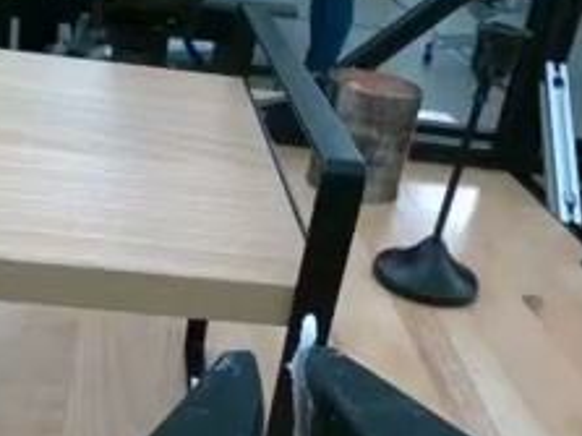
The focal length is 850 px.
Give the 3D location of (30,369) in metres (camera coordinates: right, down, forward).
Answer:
(-0.126, 0.073, 0.393)

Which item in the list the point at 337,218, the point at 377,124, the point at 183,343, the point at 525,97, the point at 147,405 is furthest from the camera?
the point at 525,97

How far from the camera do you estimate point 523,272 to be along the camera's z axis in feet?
2.00

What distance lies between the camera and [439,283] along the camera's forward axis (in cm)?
54.8

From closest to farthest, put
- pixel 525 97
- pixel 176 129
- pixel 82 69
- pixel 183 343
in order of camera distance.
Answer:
pixel 176 129, pixel 82 69, pixel 183 343, pixel 525 97

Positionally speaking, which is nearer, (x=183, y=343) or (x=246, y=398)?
(x=246, y=398)

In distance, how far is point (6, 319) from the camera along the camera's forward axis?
426 mm

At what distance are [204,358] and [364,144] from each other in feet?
0.93

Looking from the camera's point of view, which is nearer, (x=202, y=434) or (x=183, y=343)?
(x=202, y=434)

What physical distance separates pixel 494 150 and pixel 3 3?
64.3cm

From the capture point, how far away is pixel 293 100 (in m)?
0.23

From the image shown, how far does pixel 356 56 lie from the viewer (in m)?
0.78

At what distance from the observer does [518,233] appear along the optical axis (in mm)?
677

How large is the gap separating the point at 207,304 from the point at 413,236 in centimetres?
44.6

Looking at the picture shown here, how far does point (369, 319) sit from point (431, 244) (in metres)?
0.10

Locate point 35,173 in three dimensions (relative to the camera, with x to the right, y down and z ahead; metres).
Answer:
(-0.074, -0.013, 0.238)

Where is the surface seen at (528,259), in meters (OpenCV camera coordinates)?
(0.168, 0.030, 0.632)

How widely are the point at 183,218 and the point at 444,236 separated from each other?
0.44 metres

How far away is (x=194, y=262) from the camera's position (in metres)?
0.21

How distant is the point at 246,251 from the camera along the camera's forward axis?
0.22 metres

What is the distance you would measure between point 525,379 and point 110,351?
226 mm

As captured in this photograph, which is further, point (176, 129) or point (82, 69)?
point (82, 69)

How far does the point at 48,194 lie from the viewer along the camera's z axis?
0.23 metres
